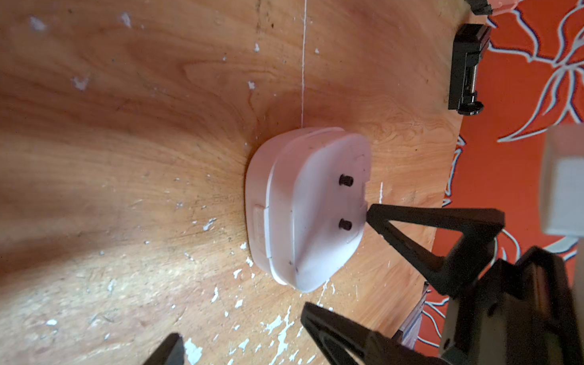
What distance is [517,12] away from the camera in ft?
1.924

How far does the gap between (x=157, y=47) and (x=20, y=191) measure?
0.068 metres

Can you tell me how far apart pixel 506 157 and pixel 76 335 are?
75.3 centimetres

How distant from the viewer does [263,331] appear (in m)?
0.200

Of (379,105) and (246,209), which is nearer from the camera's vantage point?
(246,209)

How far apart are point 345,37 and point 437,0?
20.7 centimetres

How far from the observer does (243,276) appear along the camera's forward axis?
0.171 metres

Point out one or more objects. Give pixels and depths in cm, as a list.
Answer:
- alarm (304, 211): 15.2 cm

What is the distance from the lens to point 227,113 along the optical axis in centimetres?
13.8

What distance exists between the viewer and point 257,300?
0.187 meters

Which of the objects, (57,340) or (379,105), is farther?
(379,105)

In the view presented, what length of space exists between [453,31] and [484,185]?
1.209 ft

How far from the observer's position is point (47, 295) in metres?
0.091

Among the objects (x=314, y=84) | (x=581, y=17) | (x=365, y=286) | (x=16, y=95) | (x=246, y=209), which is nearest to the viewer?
(x=16, y=95)

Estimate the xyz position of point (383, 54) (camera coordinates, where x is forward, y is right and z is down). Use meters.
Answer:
(0.258, 0.083, -0.110)

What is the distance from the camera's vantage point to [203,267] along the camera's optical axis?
5.69 inches

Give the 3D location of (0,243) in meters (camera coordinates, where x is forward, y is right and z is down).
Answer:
(0.079, -0.094, 0.018)

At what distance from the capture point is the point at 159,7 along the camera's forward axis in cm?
10.4
